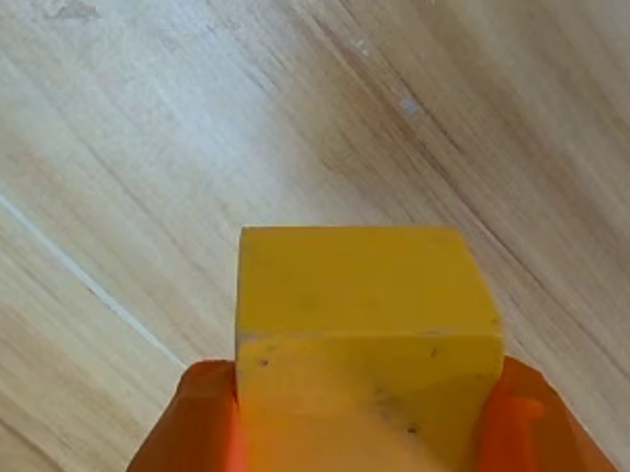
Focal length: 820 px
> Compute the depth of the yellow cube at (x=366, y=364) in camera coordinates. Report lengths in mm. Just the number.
124
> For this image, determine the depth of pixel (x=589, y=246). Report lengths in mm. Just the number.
227
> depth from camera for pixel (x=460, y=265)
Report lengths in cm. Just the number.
13.8
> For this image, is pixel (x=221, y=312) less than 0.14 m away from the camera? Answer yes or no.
No.
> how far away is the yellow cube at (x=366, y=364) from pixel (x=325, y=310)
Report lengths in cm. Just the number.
1.1
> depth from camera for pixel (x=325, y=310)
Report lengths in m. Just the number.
0.127
